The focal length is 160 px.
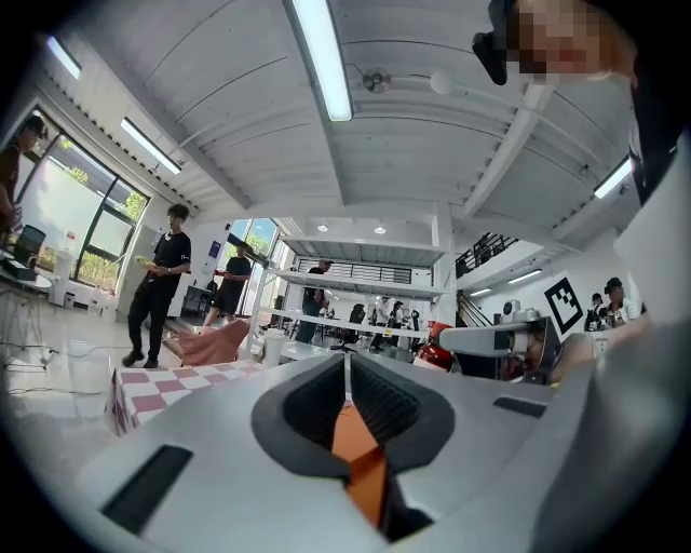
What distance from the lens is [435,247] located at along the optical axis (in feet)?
5.060

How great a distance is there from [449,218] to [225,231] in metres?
5.519

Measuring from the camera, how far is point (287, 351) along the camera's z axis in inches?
59.03

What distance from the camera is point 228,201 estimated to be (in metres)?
2.846

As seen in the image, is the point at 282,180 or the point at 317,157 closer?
the point at 317,157

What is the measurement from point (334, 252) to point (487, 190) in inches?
83.02

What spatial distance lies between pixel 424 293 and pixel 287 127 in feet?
7.746

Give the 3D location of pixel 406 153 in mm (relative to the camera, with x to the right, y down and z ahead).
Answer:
(699, -1412, 1564)

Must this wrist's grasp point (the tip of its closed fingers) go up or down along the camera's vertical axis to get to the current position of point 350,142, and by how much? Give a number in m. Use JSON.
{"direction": "up", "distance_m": 1.565}

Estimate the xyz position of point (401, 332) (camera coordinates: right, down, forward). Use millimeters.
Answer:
(494, 504, 1377)

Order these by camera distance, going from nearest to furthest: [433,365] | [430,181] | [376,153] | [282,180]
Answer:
[433,365] → [376,153] → [430,181] → [282,180]

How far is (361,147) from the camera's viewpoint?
1594 millimetres

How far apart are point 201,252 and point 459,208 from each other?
570.4cm

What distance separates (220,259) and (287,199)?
10.729 feet

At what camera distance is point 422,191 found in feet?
6.819

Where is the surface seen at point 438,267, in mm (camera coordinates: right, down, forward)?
(1195, -111, 1933)

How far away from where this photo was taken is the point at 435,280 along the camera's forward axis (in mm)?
1979

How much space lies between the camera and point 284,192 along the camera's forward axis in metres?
2.516

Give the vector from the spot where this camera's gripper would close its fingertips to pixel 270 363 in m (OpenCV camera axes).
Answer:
(-0.328, 0.318, 0.498)

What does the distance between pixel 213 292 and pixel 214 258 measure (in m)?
0.949

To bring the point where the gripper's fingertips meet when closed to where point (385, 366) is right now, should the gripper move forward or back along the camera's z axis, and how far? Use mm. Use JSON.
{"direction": "back", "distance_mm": 26}

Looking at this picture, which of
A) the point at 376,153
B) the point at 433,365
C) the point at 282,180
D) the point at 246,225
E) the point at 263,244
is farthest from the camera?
the point at 263,244

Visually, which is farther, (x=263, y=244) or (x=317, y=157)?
(x=263, y=244)

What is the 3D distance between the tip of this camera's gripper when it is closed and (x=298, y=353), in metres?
1.625

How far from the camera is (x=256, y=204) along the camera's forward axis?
9.116 ft

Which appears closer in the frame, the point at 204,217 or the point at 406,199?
the point at 406,199

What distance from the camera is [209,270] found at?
12.343 feet
